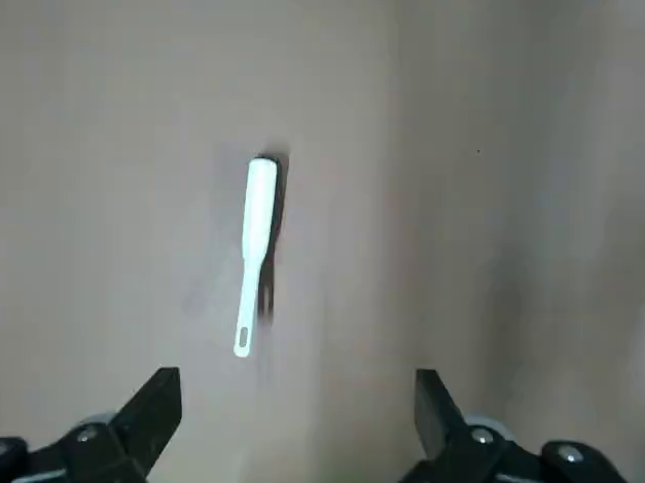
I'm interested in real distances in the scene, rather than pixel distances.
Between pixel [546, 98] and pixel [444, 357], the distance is 16.6 in.
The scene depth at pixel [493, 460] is 3.5 in.
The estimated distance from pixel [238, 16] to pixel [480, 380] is 26.4 in.
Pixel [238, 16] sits 22.6 in from the camera.
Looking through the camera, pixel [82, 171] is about 23.9 in away.
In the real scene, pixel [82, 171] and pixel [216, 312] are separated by 11.8 in, point to point.
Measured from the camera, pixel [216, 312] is 25.0 in away.
